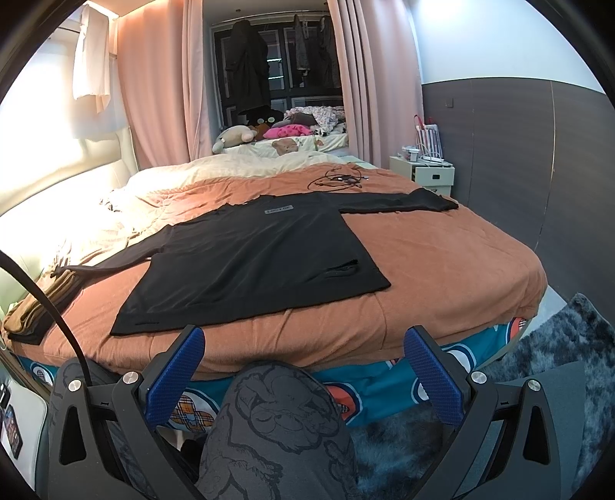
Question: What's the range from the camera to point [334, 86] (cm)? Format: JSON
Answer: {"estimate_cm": 205.5}

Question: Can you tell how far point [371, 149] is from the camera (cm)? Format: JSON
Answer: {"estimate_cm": 186.6}

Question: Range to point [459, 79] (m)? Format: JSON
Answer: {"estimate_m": 1.176}

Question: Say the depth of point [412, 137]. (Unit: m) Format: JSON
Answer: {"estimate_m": 1.844}

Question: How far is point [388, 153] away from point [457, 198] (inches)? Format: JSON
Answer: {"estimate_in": 28.2}

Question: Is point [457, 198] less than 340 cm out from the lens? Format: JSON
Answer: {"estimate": true}

